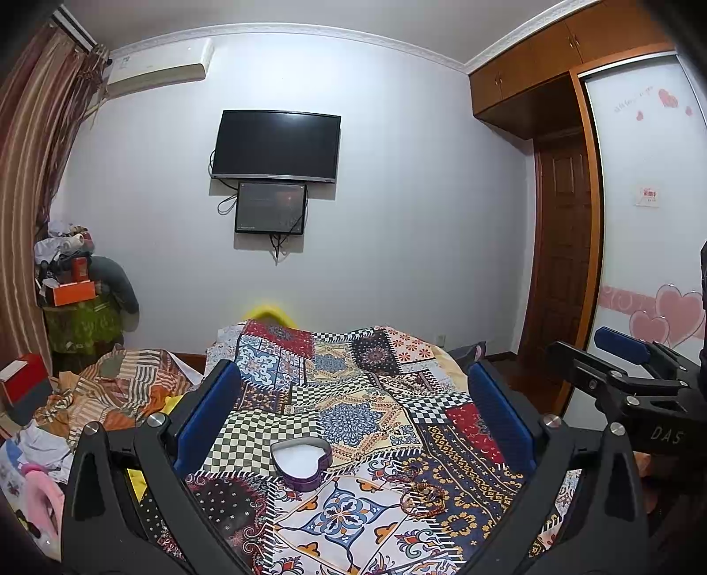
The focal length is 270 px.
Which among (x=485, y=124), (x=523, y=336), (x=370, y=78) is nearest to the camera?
(x=370, y=78)

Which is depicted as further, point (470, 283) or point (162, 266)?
point (470, 283)

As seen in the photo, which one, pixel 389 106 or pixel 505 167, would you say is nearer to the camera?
pixel 389 106

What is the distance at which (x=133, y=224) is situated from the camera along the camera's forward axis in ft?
4.115

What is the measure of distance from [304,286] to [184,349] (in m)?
0.905

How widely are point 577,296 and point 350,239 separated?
168.3 cm

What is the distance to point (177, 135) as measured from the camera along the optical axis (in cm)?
124.3

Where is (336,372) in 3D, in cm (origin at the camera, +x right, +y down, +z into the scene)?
(-5.6, 26.9, 80.4)

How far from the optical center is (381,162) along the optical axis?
5.280ft

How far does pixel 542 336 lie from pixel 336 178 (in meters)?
1.968

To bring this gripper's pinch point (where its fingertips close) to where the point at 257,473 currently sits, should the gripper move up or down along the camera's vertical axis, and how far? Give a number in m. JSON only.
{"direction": "down", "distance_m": 0.264}

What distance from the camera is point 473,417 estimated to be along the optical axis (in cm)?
47.9

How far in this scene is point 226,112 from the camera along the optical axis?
1246 millimetres

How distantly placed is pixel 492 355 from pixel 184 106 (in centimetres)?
307.0

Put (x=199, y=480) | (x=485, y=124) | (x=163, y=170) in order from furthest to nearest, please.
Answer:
(x=485, y=124)
(x=163, y=170)
(x=199, y=480)

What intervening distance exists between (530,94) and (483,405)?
198.5 cm

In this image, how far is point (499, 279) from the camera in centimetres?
199.6

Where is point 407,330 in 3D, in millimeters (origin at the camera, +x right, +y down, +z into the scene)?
(367, 315, 1851)

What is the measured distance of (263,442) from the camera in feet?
1.343

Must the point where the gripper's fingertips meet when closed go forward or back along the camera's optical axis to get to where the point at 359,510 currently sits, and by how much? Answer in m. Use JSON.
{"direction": "forward", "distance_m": 0.125}

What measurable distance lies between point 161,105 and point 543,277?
3.116 metres

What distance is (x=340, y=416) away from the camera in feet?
1.622

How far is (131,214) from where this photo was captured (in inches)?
48.75

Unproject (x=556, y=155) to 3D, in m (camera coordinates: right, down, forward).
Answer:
(1.654, -1.064, 1.578)

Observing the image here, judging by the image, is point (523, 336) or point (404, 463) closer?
point (404, 463)

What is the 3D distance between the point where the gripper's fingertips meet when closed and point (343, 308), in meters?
1.581

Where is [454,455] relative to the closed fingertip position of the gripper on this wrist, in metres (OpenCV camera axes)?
(0.167, 0.249, 0.236)
